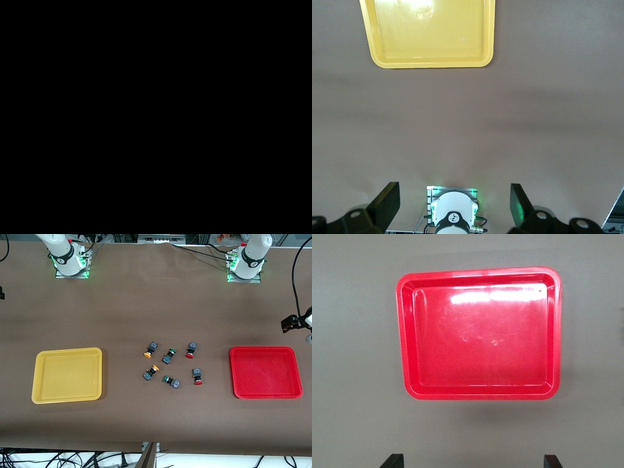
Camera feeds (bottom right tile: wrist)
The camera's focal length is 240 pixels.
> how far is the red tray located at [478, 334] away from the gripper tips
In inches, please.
~14.8 inches
